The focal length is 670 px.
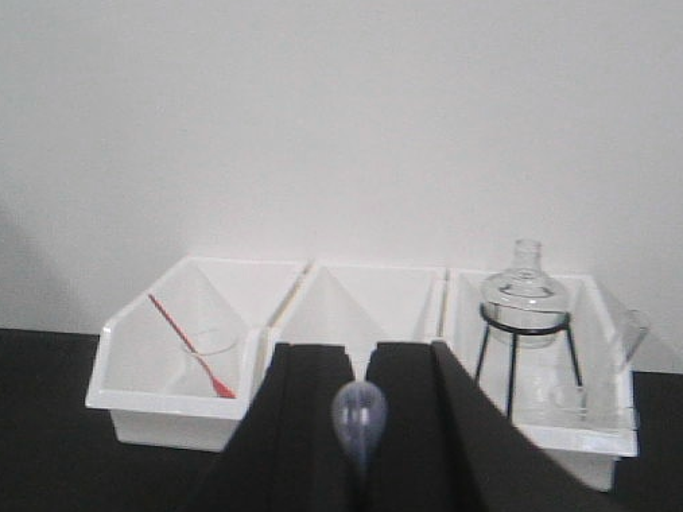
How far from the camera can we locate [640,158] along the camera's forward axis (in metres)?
0.661

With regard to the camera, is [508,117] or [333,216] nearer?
[508,117]

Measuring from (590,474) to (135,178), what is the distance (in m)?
0.566

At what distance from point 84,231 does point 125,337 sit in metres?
0.225

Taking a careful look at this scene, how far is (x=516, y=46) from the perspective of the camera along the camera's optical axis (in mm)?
649

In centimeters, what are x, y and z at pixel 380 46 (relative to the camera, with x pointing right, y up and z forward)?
(4.0, 21.7, 67.6)

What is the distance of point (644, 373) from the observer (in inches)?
28.77

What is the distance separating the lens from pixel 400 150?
2.318 feet

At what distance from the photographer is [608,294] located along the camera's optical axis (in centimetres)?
71.5

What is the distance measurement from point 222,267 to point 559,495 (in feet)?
2.397

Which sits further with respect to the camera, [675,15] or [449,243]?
[449,243]

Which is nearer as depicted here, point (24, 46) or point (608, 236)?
point (608, 236)

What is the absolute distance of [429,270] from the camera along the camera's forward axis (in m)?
0.743

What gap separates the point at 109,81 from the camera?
2.448 feet

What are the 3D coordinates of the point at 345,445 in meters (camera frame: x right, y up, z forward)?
(0.001, -0.026, 0.092)

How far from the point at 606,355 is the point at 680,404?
0.167m

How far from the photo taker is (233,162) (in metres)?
0.749

